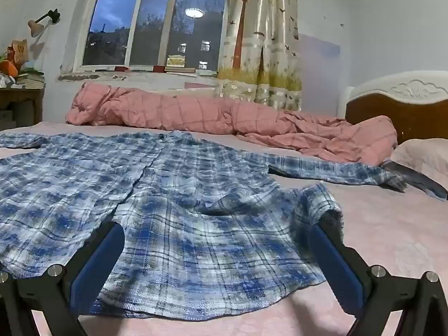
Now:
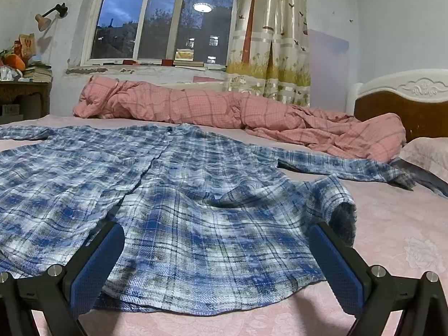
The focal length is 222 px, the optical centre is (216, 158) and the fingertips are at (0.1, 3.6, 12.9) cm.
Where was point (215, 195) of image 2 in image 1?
[206, 203]
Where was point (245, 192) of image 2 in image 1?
[235, 200]
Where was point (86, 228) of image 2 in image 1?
[81, 237]
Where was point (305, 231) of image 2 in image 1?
[294, 237]
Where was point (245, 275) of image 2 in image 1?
[235, 282]
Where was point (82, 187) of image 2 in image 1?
[76, 197]
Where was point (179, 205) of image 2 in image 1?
[171, 214]
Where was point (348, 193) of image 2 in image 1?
[335, 201]
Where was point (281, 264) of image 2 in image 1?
[270, 270]
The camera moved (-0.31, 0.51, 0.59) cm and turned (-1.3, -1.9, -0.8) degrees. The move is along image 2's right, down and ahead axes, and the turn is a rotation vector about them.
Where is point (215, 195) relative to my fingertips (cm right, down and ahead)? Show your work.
Match in image 1: (206, 203)
Lens distortion: small
With the camera's turn undone = (206, 203) rotated by (1.3, 1.9, 0.8) degrees = (213, 198)
Shift in y = 198 − 195 = 3 px, too small to triangulate
Estimated depth ≈ 30.8 cm
Right of the camera = (x − centre x) × depth / focal length = (215 − 216) × 30.8 / 222 = -0.1 cm
Down from the camera = (y − centre y) × depth / focal length = (195 − 158) × 30.8 / 222 = 5.1 cm
From the fingertips = (right, down, depth) − fingertips = (-0.1, 5.1, 30.8) − (0.1, 3.6, 12.9) = (-0.2, 1.5, 17.9) cm
If I closed now, would that point be between the fingertips? no
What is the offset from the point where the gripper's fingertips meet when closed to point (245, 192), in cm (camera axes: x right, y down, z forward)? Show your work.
Match in image 1: (235, 200)
Lens distortion: small
With the camera's turn undone = (235, 200) rotated by (1.3, 1.9, 0.8) degrees = (242, 195)
Shift in x = 242 − 245 = -3 px, too small to triangulate
Estimated depth ≈ 27.1 cm
Right of the camera = (x − centre x) × depth / focal length = (245 − 216) × 27.1 / 222 = 3.5 cm
Down from the camera = (y − centre y) × depth / focal length = (192 − 158) × 27.1 / 222 = 4.2 cm
From the fingertips = (right, down, depth) − fingertips = (3.5, 4.2, 27.1) − (0.1, 3.6, 12.9) = (3.4, 0.6, 14.2) cm
If I closed now, would that point be between the fingertips? no
